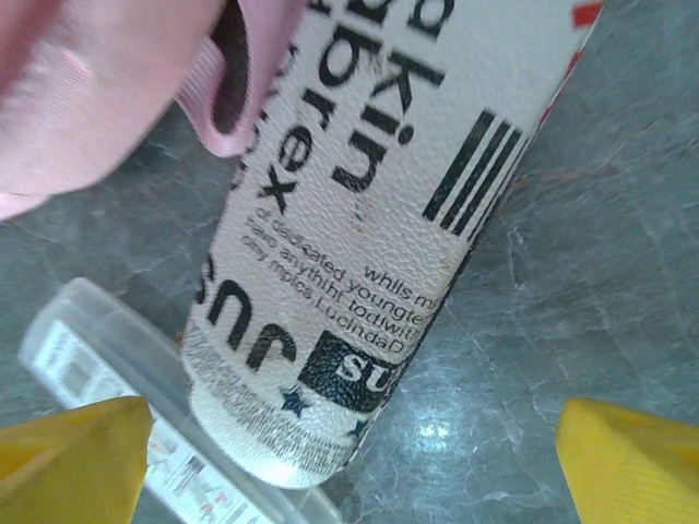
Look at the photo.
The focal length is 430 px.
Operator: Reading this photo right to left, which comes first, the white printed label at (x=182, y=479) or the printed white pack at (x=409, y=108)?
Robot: The printed white pack
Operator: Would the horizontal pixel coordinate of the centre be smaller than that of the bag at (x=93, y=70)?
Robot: No
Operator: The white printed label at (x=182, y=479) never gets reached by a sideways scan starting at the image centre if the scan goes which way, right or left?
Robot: Right
